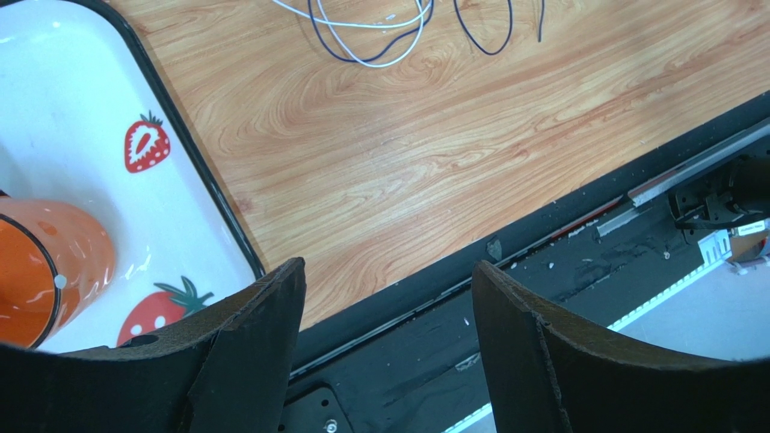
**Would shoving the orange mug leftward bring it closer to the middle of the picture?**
no

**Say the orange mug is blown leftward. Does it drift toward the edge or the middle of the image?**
the edge

